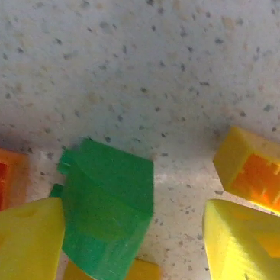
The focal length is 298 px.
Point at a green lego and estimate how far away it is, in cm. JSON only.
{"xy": [107, 215], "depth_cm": 8.7}
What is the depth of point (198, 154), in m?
0.111
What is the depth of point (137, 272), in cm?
12.2
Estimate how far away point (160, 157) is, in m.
0.113
